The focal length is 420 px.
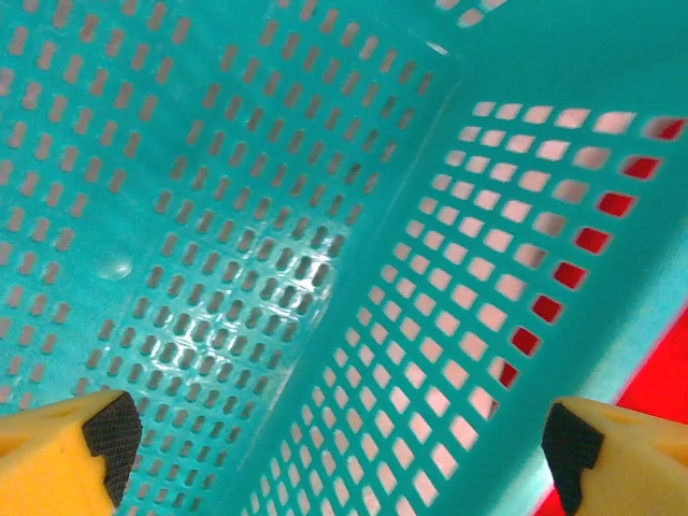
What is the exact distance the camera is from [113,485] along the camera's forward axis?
3.39 inches

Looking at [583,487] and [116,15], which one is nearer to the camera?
[583,487]

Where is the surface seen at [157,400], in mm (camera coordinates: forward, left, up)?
(234, 100, -77)

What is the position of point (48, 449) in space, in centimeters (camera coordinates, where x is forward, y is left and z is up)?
(6.8, 4.7, -3.0)

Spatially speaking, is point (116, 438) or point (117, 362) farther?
point (117, 362)

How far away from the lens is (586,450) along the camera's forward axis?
0.08m

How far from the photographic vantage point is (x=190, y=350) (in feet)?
0.77

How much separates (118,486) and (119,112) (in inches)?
7.14

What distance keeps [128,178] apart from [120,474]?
165mm

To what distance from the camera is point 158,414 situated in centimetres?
23.5

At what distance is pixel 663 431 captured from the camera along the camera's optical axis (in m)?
0.07

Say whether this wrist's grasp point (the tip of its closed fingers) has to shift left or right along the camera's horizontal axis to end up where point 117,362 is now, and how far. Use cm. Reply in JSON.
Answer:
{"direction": "left", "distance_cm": 11.9}

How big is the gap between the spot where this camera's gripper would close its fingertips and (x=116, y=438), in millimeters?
47

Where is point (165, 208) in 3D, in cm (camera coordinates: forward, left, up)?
(22.0, 9.0, 2.8)

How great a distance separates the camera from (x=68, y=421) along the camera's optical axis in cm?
7.5

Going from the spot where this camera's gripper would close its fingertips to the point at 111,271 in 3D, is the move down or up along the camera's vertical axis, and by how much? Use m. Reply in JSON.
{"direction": "up", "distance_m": 0.029}

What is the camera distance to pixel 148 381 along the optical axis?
23.2 centimetres

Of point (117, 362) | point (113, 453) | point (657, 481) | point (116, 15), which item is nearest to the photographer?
point (657, 481)

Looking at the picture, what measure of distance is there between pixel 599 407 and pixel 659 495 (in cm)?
2.2

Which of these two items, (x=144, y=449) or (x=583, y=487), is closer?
(x=583, y=487)

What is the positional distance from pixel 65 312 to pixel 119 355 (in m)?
0.04

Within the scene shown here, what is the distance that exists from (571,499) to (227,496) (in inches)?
8.65

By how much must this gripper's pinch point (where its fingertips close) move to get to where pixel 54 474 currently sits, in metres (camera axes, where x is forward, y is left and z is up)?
(-0.025, 0.047, -0.001)

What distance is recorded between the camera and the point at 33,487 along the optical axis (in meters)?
0.07

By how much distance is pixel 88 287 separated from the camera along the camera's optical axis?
218mm

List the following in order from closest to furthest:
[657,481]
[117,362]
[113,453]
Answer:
[657,481], [113,453], [117,362]
